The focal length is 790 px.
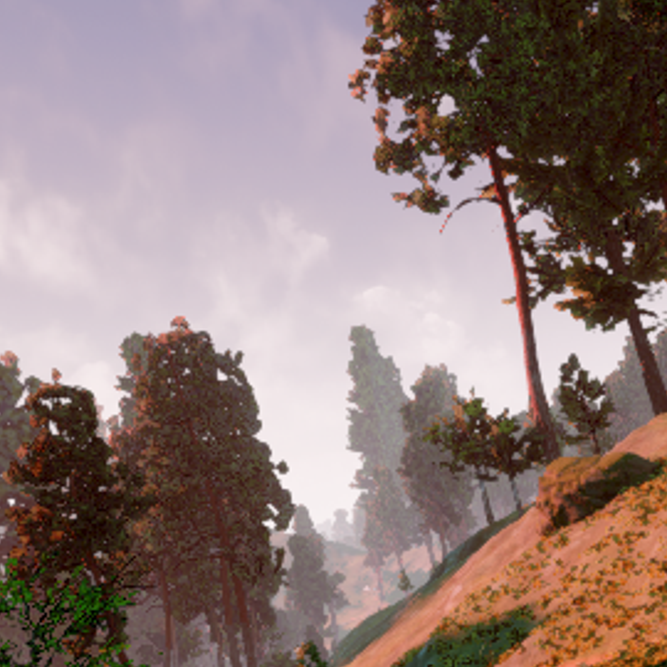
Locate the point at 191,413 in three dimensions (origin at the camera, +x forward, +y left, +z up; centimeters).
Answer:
(6889, 1178, -739)

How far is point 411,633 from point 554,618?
13596 mm

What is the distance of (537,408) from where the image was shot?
5728cm

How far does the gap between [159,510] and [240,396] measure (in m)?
15.2

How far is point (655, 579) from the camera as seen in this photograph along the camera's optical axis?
79.4 feet

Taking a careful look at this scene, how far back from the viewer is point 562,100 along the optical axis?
60627 mm

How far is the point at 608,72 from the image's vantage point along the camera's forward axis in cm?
5587

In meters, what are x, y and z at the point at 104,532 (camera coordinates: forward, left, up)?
(42.18, 11.93, -10.83)

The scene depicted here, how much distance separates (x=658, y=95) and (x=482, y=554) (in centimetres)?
3541

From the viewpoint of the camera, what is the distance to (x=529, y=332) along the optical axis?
193 feet

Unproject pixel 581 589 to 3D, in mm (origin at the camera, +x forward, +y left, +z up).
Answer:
(27860, -9413, -9684)

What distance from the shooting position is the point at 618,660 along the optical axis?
14.7 meters

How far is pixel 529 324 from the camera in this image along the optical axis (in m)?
58.8

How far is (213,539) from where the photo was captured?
255ft

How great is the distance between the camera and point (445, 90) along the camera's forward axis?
196 ft

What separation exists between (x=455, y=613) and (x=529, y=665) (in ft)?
37.7
